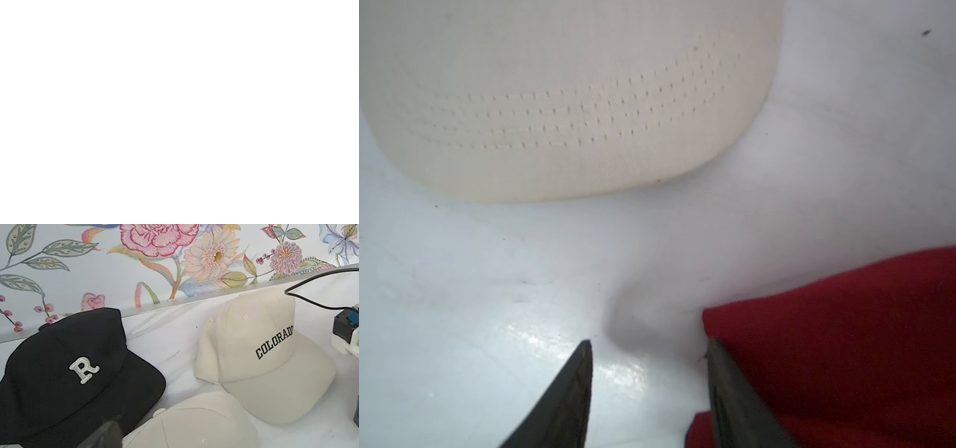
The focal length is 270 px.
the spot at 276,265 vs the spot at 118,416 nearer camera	The spot at 118,416.
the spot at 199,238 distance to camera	57.4 cm.
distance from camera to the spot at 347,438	34.7 cm.
